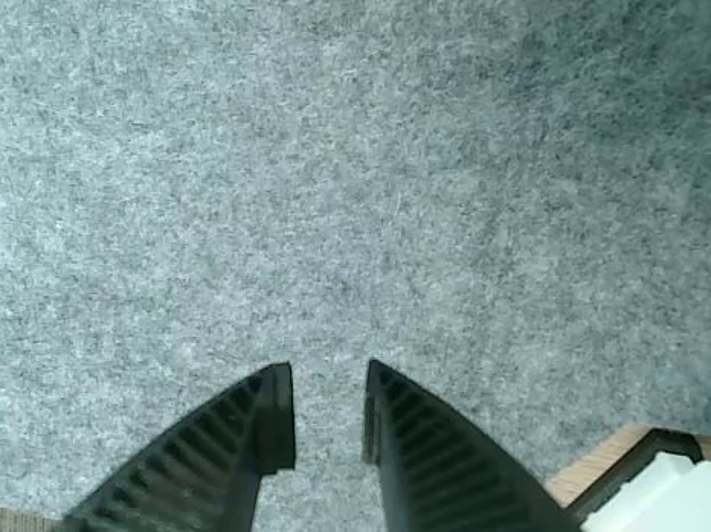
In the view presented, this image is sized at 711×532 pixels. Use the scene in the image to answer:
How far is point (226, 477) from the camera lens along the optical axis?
0.325ft

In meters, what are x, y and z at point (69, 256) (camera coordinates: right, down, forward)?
(-0.104, -0.003, 0.246)

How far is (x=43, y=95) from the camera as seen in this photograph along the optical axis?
0.761 ft

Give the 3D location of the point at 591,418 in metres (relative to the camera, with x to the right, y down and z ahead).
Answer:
(0.078, 0.050, 0.230)

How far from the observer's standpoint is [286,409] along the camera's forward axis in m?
0.12

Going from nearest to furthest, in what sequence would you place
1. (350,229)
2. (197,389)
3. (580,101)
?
1. (580,101)
2. (350,229)
3. (197,389)

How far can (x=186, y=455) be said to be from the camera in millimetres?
105

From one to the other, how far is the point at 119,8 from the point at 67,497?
188mm

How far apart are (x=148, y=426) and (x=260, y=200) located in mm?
101

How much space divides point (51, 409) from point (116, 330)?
0.05 metres

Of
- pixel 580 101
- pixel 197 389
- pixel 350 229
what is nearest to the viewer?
pixel 580 101

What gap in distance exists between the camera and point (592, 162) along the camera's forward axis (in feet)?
0.69

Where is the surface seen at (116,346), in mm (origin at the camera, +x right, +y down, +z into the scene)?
(-89, 30, 253)

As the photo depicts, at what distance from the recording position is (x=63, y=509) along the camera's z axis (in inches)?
10.84

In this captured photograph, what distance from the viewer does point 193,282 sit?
0.792 ft

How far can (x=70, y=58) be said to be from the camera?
227mm

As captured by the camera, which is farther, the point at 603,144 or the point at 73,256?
the point at 73,256

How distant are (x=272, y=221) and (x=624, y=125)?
0.11 meters

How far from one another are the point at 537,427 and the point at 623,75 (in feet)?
0.38

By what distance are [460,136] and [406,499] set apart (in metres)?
0.14

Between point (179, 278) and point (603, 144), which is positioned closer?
point (603, 144)

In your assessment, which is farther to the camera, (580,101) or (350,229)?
(350,229)

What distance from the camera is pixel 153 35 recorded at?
0.22 meters
